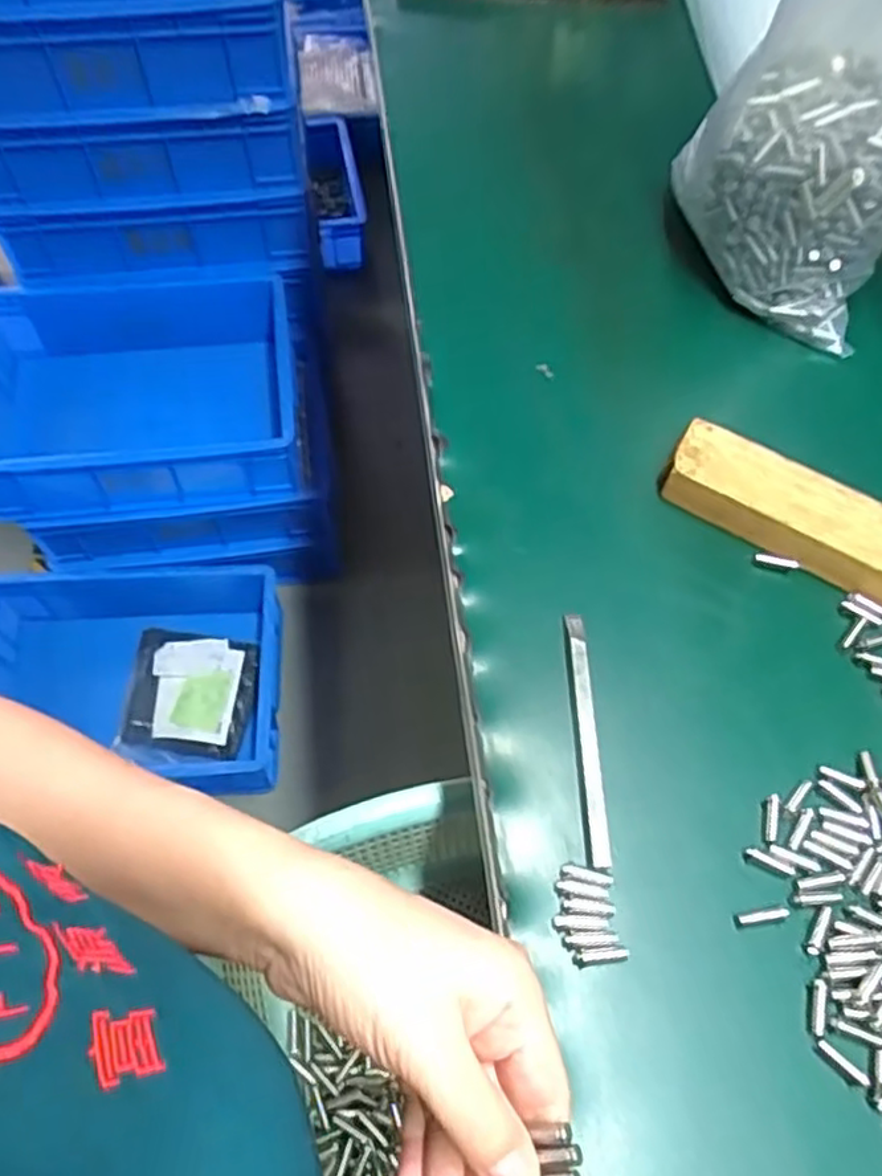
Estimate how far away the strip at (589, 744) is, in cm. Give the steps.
Opposite edges: (571, 615), (601, 872)
Physical size ≈ 11.6 cm
Apparent size = √((601 − 571)² + (872 − 615)²) = 259 px
Focal length ≈ 820 px
Depth = focal length × physical size ÷ apparent size = 820 × 11.6 ÷ 259 = 36.7 cm
